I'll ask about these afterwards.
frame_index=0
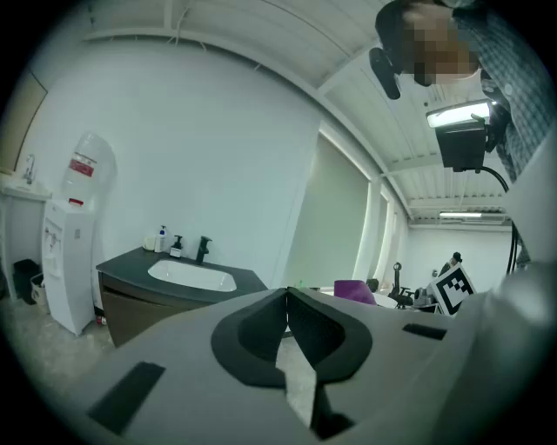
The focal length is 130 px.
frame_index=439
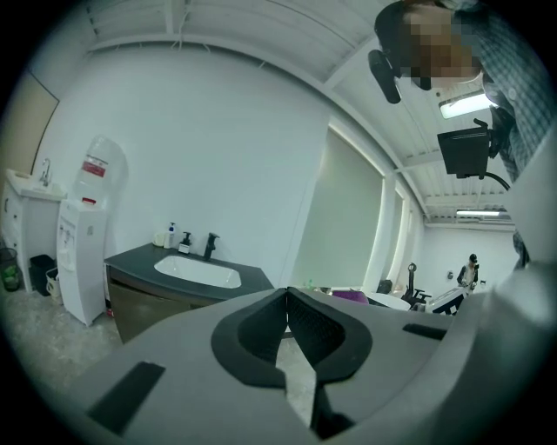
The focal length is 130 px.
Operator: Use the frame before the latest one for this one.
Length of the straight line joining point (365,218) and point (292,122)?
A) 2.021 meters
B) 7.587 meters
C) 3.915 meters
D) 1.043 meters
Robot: A
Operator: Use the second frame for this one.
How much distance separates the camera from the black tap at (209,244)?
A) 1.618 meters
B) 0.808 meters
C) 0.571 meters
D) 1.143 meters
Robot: B
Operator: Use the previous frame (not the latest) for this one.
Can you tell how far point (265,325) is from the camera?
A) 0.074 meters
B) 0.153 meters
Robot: A
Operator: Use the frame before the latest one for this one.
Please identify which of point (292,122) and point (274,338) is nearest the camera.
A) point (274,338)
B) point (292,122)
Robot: A
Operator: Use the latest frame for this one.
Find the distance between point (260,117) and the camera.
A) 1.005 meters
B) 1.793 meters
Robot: A
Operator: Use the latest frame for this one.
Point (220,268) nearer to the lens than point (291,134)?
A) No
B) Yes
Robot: B
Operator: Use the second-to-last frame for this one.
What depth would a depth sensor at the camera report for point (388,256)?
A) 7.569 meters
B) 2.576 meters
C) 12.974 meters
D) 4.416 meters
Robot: B
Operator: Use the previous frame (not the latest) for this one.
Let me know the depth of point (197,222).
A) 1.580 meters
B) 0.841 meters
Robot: B
